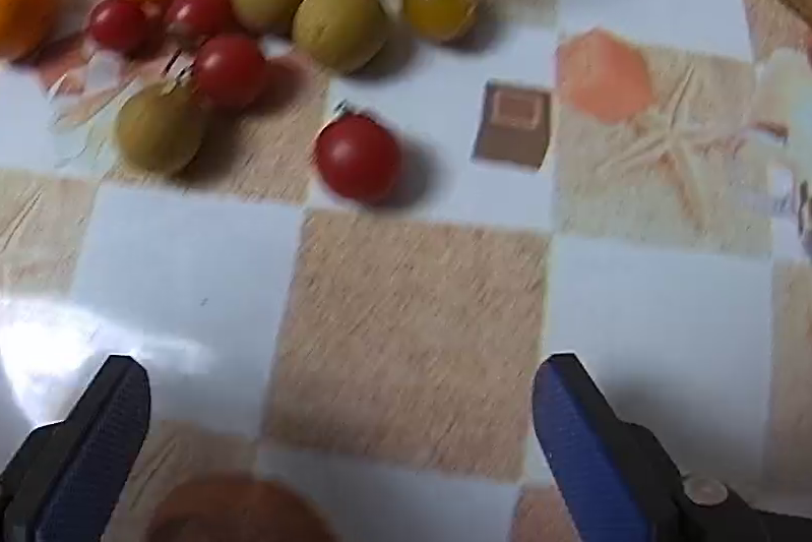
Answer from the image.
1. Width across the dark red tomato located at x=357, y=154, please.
around 2.2 cm
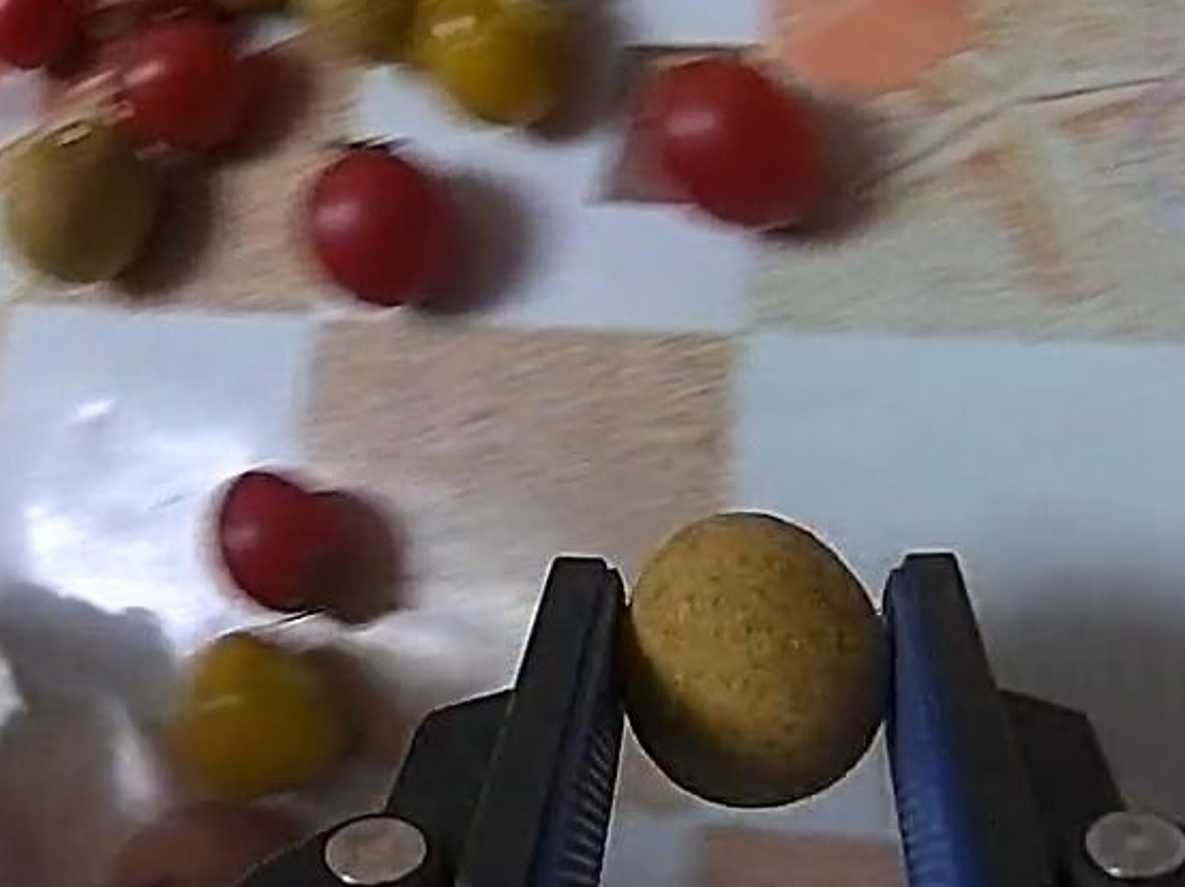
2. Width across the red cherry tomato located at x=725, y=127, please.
around 1.9 cm
